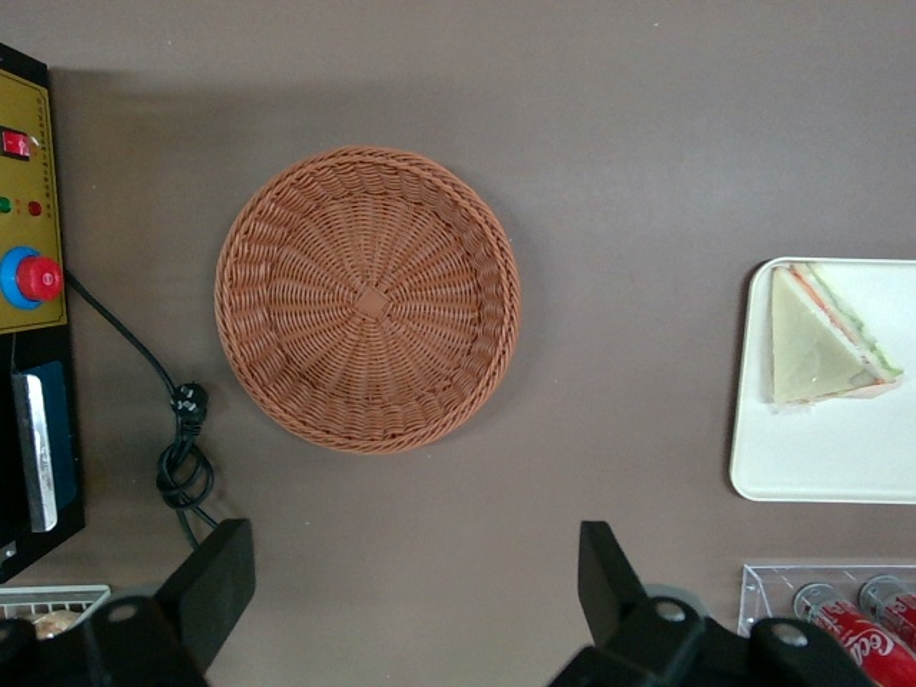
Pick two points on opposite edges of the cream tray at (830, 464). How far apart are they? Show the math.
Physical size ≈ 26.6 cm
Edges: (821, 501), (826, 259)
Size in the image = sqrt((826 - 821)^2 + (501 - 259)^2) = 242 px
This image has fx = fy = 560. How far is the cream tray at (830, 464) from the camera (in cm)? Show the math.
Depth = focal length * physical size / size in the image = 560 * 26.6 / 242 = 61.6 cm
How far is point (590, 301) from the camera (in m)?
0.58
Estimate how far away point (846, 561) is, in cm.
62.8
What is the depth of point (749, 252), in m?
0.57
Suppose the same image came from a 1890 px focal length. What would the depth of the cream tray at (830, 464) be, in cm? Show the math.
Depth = focal length * physical size / size in the image = 1890 * 26.6 / 242 = 207.7 cm
